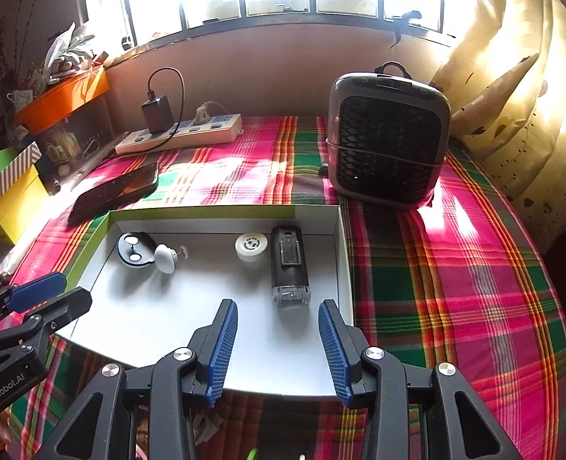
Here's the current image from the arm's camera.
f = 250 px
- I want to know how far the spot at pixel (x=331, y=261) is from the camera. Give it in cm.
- 20.5 cm
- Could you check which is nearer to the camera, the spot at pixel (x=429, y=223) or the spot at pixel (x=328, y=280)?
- the spot at pixel (x=328, y=280)
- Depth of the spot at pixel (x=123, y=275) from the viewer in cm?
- 20.4 cm
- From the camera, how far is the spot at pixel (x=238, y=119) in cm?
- 40.6 cm
